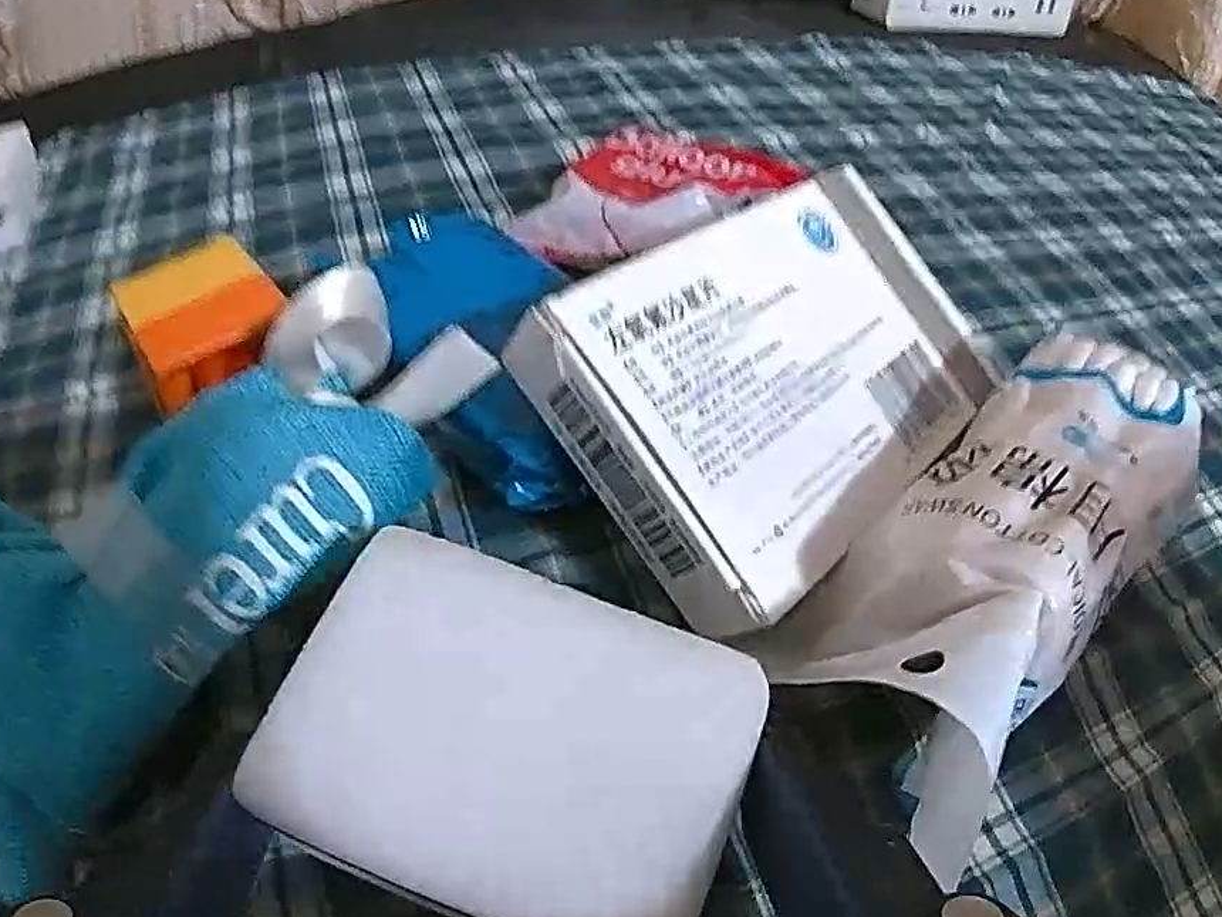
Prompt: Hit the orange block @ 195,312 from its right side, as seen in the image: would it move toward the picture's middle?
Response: No

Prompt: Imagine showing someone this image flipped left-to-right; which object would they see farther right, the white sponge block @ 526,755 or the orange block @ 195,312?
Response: The orange block

